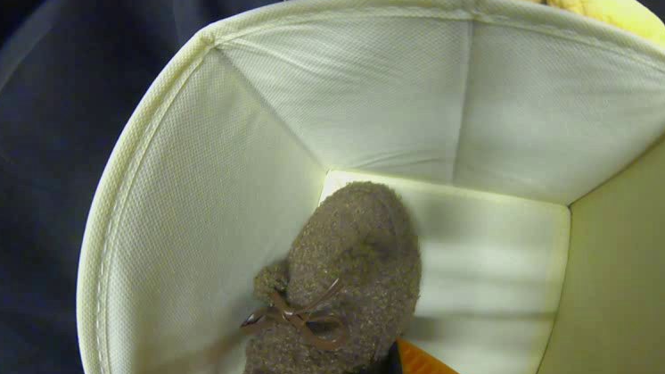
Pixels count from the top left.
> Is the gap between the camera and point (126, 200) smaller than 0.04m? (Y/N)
N
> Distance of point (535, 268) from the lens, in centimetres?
Roughly 16.6cm from the viewpoint.
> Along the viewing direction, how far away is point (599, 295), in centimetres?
Its depth is about 10.5cm.
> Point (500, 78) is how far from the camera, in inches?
That's 3.5in.
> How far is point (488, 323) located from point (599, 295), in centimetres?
About 8.5cm apart.
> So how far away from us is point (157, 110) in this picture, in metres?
The depth is 0.087m.
